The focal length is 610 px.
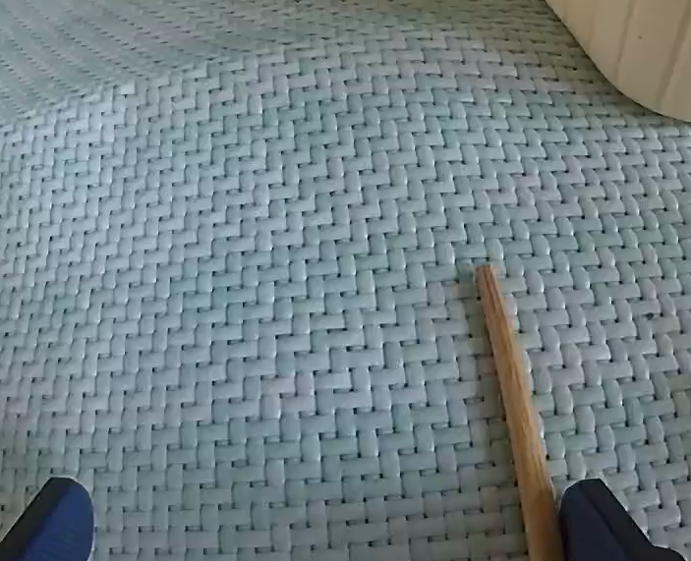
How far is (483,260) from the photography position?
0.469 feet

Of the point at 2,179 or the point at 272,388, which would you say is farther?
the point at 2,179

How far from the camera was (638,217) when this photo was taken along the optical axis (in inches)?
5.63

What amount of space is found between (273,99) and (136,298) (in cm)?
7.1

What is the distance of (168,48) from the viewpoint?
0.195 metres

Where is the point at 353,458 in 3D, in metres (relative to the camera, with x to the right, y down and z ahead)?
(0.002, 0.037, 0.124)

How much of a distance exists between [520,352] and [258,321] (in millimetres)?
61

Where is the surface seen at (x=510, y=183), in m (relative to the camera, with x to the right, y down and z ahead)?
(0.043, -0.025, 0.152)

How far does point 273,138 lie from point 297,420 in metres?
0.082

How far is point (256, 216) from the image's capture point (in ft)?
0.516

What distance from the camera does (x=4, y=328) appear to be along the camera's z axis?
15.1 cm

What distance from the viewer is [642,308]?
0.431 feet

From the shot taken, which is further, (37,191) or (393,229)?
(37,191)

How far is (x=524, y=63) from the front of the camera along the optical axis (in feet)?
0.562

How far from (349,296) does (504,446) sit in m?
0.050

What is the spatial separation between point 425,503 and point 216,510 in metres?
0.044

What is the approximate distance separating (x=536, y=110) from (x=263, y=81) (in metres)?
0.082

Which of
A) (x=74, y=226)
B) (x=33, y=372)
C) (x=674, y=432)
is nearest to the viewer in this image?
(x=674, y=432)

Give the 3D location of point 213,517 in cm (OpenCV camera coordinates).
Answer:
(-2.8, 5.1, 12.1)

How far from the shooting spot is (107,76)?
19.3 centimetres

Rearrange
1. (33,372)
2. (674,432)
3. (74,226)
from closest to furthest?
1. (674,432)
2. (33,372)
3. (74,226)

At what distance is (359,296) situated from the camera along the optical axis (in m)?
0.142
